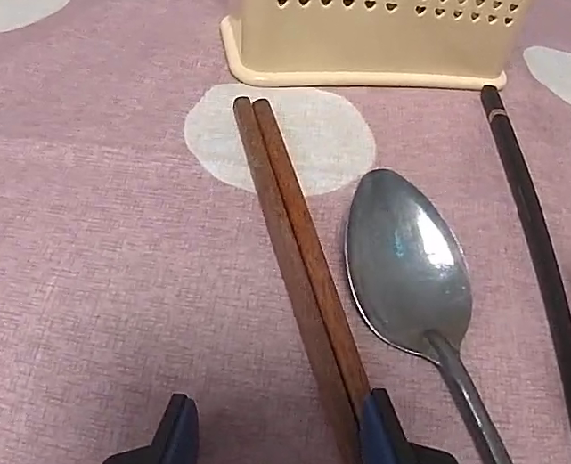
Distance of pixel x=219, y=389 from camera < 300 mm? Answer yes or no.
yes
Work out how far pixel x=558, y=320 is from the camera's viewpoint.
154 mm
I want to know how far pixel x=369, y=192 is from the camera.
155 mm
Next: pixel x=517, y=182 or pixel x=144, y=237, which is closer to the camera?
pixel x=144, y=237
Depth estimate for pixel x=59, y=218, please.
162 mm
I want to know how far pixel x=379, y=288 is from the camera.
145 mm
Estimate the true distance between pixel x=59, y=218 and pixel x=144, y=237.
30 mm
